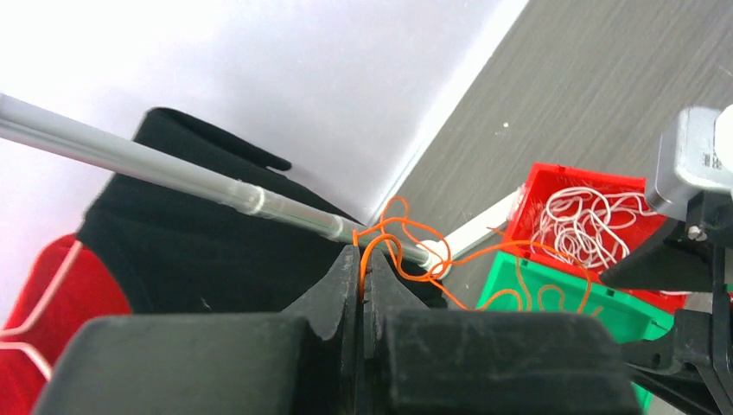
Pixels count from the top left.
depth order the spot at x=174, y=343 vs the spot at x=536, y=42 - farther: the spot at x=536, y=42
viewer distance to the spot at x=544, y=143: 545 millimetres
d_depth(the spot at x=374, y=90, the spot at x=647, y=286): 316 millimetres
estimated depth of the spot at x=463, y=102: 654 millimetres
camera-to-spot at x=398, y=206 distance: 666 millimetres
